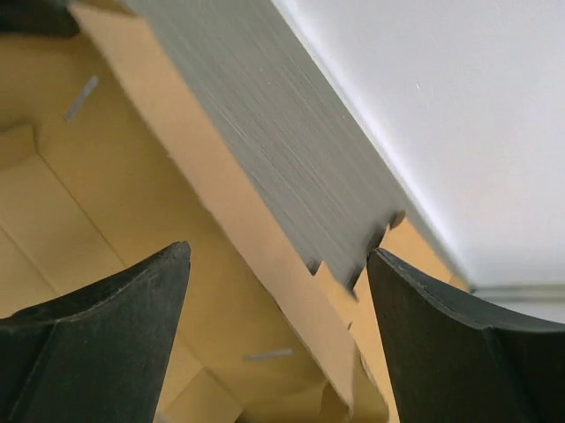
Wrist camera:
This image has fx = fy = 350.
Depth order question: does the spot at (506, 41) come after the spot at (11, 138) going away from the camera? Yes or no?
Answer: yes
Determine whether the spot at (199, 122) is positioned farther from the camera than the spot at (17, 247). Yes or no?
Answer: no
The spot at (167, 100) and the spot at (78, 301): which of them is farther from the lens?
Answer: the spot at (167, 100)
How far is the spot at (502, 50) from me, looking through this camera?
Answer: 0.435 meters
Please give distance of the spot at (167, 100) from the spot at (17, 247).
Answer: 0.202 meters
